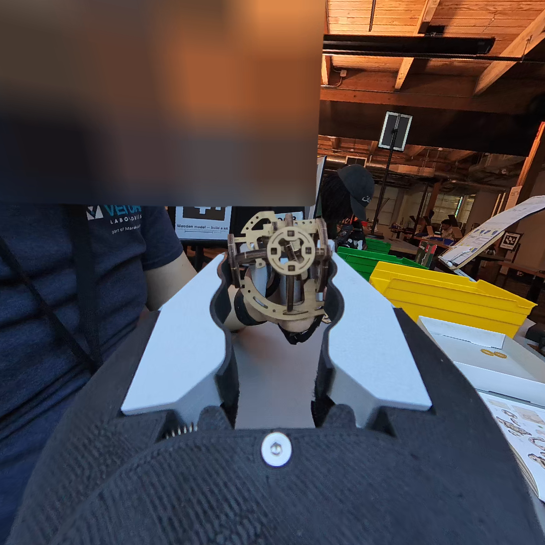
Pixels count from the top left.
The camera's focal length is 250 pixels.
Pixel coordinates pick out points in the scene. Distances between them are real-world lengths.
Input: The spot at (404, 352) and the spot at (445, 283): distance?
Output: Somewhere around 77.2 cm.
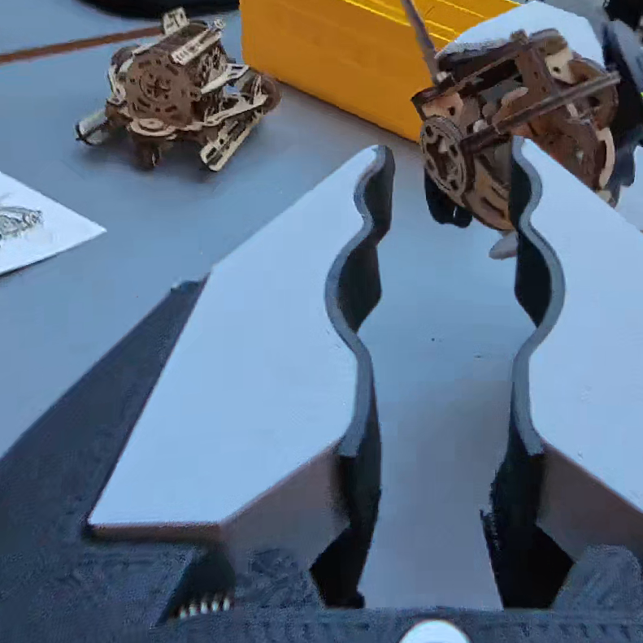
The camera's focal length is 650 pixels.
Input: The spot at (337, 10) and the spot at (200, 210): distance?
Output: Somewhere around 22.4 cm.
